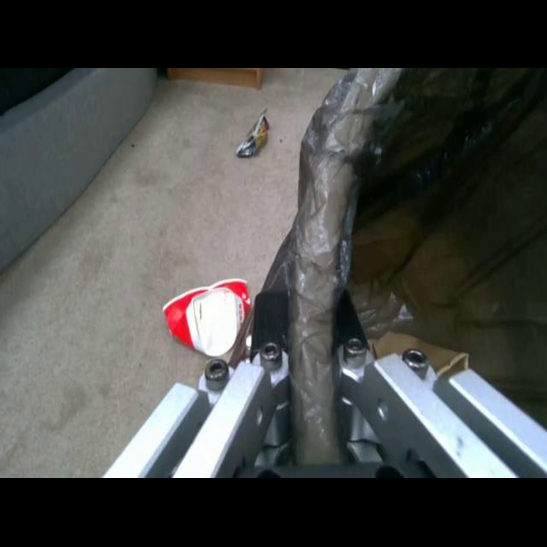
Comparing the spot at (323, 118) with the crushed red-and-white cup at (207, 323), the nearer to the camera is the spot at (323, 118).
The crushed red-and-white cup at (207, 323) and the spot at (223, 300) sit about 4.1 cm from each other.
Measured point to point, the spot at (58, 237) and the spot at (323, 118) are 71.7 cm apart.
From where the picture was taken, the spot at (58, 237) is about 62.7 cm away.
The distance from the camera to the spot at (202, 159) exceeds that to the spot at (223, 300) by 35.0 cm.
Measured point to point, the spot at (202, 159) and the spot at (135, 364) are 53.9 cm apart.
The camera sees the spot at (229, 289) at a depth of 51.8 cm.
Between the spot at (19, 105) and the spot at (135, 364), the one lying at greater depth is the spot at (19, 105).
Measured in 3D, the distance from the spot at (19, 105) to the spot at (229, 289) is 49.9 cm.
